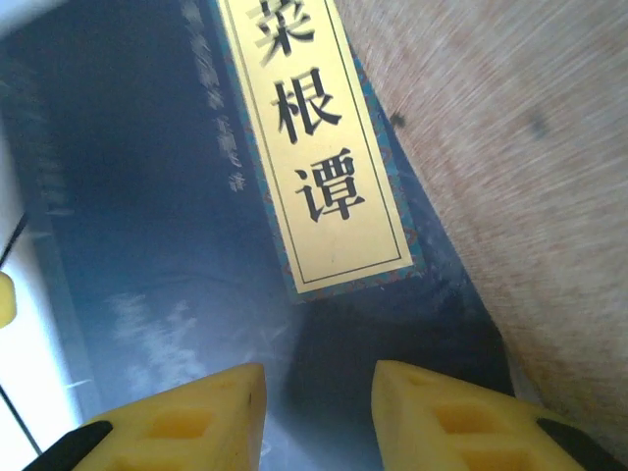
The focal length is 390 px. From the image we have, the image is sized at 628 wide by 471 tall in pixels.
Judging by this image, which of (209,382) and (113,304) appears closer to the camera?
(209,382)

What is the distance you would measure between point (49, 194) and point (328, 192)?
111 millimetres

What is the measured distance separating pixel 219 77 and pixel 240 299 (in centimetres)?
6.4

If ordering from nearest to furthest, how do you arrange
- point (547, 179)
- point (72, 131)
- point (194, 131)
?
point (547, 179), point (194, 131), point (72, 131)

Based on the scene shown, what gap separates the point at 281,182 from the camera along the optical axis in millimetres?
105

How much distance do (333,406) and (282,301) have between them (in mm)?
30

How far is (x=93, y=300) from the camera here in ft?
0.446

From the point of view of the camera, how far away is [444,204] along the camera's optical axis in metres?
0.090

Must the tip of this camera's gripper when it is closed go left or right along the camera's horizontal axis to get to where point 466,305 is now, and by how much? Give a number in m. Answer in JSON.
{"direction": "right", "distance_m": 0.033}

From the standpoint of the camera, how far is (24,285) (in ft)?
0.506

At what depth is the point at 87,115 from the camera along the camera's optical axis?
132 mm

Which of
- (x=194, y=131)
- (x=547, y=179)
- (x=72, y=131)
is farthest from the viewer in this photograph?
(x=72, y=131)

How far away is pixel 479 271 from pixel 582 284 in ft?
0.064

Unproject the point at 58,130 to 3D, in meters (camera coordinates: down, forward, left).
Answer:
(-0.039, 0.138, 0.092)

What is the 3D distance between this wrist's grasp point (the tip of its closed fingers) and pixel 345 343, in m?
0.012

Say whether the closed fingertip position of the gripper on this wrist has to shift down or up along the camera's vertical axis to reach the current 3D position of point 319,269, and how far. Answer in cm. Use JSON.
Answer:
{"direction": "up", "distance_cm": 2.7}

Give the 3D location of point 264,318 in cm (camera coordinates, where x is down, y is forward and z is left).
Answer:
(2.2, 10.8, 1.4)

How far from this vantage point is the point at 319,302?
0.334 ft

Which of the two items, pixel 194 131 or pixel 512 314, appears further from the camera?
pixel 194 131

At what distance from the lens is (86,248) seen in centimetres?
13.6

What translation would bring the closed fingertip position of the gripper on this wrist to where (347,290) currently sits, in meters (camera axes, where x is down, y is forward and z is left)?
(-0.021, 0.006, -0.007)

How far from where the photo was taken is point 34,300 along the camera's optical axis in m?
0.152

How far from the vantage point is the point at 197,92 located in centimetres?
11.4

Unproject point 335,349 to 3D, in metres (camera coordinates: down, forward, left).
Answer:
(0.029, 0.101, -0.006)

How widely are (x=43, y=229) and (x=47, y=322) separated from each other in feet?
0.121

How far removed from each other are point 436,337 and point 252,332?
0.164 ft
